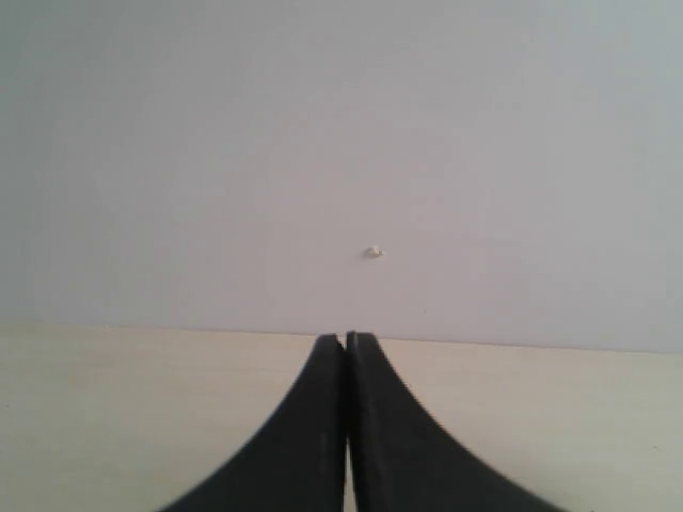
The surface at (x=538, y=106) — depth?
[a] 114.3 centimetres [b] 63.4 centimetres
b
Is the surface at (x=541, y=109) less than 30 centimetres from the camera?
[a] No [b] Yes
a
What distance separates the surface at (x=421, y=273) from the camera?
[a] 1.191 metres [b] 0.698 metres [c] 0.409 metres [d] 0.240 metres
b
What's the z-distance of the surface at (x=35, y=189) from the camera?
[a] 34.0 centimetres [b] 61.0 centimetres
b
